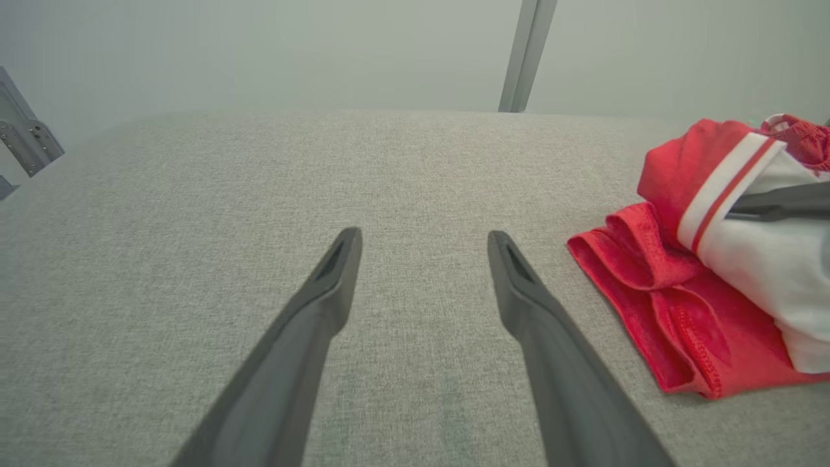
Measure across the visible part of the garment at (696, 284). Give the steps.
True size ≈ 13.6 cm
Edges: (687, 133), (704, 395)
Size in pixels = √((704 - 687)² + (395 - 133)²) = 263 px
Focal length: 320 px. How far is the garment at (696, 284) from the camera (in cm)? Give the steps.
Distance from the camera = focal length × true size / size in pixels = 320 × 13.6 / 263 = 16.5 cm
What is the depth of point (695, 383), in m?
0.140
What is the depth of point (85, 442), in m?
0.122
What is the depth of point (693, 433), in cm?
13.8
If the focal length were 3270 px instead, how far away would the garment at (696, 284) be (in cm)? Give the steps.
Distance from the camera = focal length × true size / size in pixels = 3270 × 13.6 / 263 = 169.1 cm
